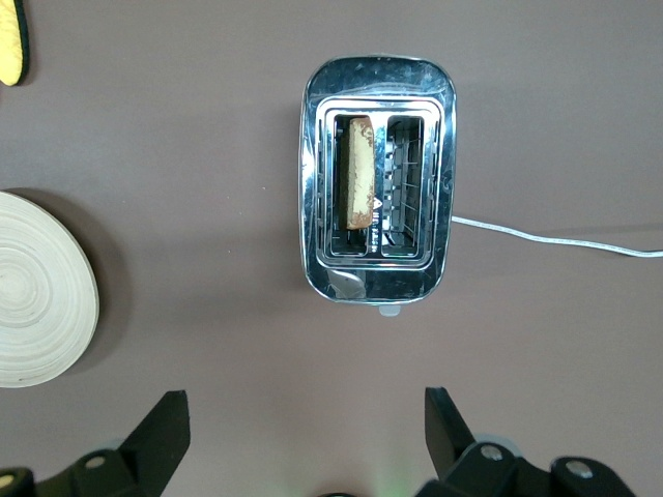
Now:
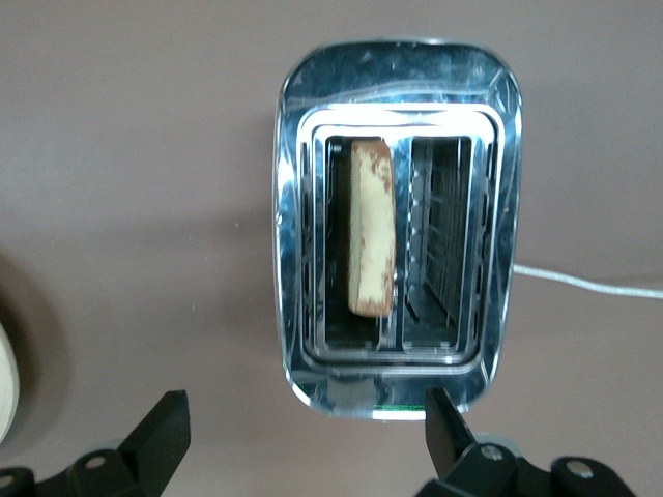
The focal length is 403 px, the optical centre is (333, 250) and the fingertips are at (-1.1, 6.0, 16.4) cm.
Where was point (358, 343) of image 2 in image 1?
[353, 253]
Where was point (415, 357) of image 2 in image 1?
[390, 260]
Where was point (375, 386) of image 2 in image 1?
[364, 279]
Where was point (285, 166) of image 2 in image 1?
[307, 134]
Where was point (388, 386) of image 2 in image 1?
[372, 279]
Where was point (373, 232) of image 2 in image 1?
[362, 170]
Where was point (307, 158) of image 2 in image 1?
[321, 129]
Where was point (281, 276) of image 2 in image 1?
[303, 205]
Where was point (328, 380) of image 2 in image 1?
[333, 275]
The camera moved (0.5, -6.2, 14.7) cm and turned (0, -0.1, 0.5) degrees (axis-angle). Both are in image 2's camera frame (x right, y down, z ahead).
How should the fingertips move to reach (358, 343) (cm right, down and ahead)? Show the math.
Same point in image 1: (353, 253)
Lens distortion: small
With the camera's turn undone = (353, 253) rotated by (0, 0.1, -0.5) degrees = (354, 253)
Disparity in y = 253 - 343 = -90 px
Pixels from centre = 253 - 250 = 3 px
Depth = (focal length × move down - pixels from centre × move ahead) / disparity = (403 × (-6.2) - 3 × 14.7) / (-90) = (-2498.6 - 44.1) / (-90) = -2542.7 / (-90) = 28.3 cm
Right of the camera = (x - centre x) × depth / focal length = (358 - 333) × 28.3 / 403 = 1.8 cm
Down from the camera = (y - centre y) × depth / focal length = (343 - 250) × 28.3 / 403 = 6.5 cm
Offset = (right, down, depth) - fingertips = (1.8, 6.5, 28.3) - (-1.1, 6.0, 16.4) = (2.9, 0.5, 11.9) cm
If I closed now, would that point be between the fingertips? no
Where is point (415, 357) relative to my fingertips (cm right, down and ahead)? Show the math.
Same point in image 1: (390, 260)
Lens distortion: small
With the camera's turn undone = (390, 260) rotated by (0, 0.1, -0.5) degrees = (391, 260)
Disparity in y = 260 - 357 = -97 px
Pixels from centre = 260 - 250 = 10 px
Depth = (focal length × move down - pixels from centre × move ahead) / disparity = (403 × (-6.2) - 10 × 14.7) / (-97) = (-2498.6 - 147) / (-97) = -2645.6 / (-97) = 27.3 cm
Right of the camera = (x - centre x) × depth / focal length = (415 - 333) × 27.3 / 403 = 5.6 cm
Down from the camera = (y - centre y) × depth / focal length = (357 - 250) × 27.3 / 403 = 7.2 cm
Offset = (right, down, depth) - fingertips = (5.6, 7.2, 27.3) - (-1.1, 6.0, 16.4) = (6.7, 1.2, 10.9) cm
If I closed now, would that point be between the fingertips? no
